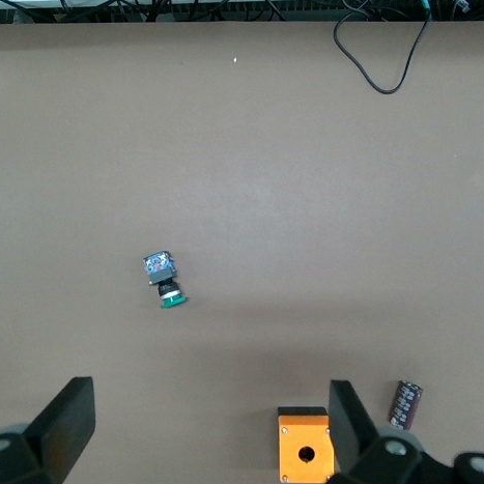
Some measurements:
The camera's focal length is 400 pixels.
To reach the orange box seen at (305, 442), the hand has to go right.
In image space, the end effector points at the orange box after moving down.
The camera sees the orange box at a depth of 531mm.
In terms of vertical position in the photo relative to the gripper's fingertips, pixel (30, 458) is further down.
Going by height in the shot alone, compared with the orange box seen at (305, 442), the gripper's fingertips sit higher.
